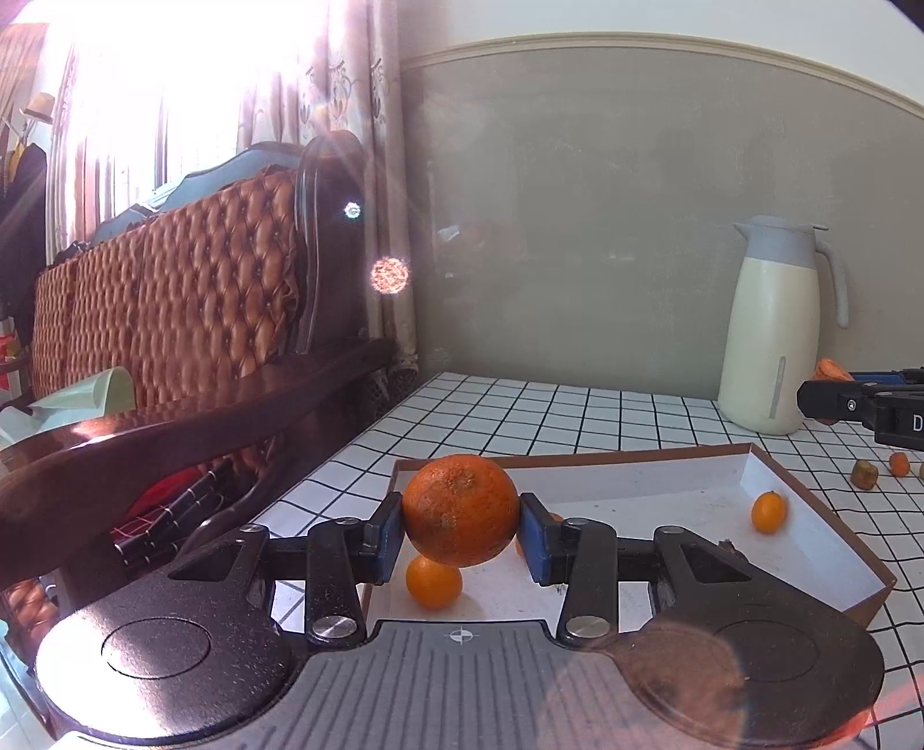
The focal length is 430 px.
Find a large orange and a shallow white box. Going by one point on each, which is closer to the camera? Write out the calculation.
Large orange: at (461, 508), depth ≈ 12.6 cm
Shallow white box: at (809, 497), depth ≈ 25.7 cm
Comparison: 12.6 < 25.7
Closer to the camera: large orange
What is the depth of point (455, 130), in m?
0.597
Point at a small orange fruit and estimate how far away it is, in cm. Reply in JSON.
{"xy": [433, 581], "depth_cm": 23.9}
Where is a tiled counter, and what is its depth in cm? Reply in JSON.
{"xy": [520, 415], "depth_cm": 54.0}
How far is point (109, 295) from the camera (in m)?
0.759
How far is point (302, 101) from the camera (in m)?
0.575
